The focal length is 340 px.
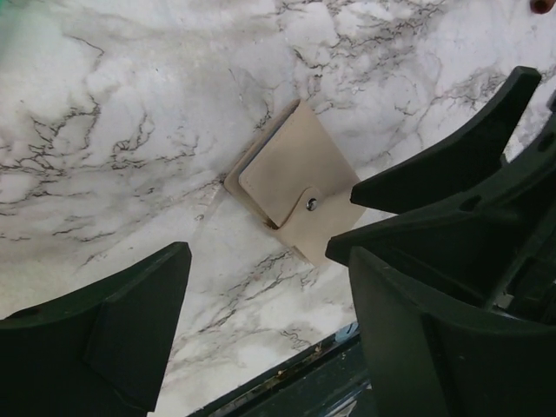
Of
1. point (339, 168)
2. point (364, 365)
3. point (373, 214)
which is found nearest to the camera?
point (339, 168)

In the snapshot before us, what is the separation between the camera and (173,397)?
24.4 centimetres

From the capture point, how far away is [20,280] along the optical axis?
0.175 metres

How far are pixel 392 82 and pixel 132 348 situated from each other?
0.275 m

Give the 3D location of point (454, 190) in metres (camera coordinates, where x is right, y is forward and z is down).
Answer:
(0.109, 0.212, -0.014)

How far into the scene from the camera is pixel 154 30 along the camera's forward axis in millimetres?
180

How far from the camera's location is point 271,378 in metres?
0.298

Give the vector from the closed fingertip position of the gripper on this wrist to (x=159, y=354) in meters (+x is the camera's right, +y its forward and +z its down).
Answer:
(-0.035, -0.034, 0.029)

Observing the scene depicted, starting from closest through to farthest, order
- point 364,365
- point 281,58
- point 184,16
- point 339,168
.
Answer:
1. point 184,16
2. point 281,58
3. point 339,168
4. point 364,365

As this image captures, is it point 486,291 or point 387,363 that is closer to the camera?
point 387,363

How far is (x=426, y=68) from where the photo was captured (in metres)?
0.302

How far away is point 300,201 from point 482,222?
0.120 m

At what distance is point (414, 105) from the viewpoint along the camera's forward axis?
1.000ft

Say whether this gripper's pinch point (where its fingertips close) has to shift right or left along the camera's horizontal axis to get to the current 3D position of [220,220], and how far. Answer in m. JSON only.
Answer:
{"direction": "left", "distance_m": 0.034}

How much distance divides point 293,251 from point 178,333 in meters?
0.103

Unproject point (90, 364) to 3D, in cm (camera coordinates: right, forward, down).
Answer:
(-4.2, 7.4, 3.3)

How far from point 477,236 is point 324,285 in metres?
0.169

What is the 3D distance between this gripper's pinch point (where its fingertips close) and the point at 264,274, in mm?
115

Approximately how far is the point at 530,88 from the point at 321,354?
0.888 feet

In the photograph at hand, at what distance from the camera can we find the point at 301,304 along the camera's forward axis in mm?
290

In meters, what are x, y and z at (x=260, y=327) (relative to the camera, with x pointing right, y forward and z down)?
(-0.016, 0.272, 0.092)

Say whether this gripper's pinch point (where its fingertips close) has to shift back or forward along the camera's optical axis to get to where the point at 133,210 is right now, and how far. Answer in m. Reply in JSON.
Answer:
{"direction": "forward", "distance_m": 0.048}

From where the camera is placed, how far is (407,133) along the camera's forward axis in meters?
0.309

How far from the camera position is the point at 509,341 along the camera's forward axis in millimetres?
45

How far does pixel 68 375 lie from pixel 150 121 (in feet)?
0.500

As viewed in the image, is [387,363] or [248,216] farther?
[248,216]
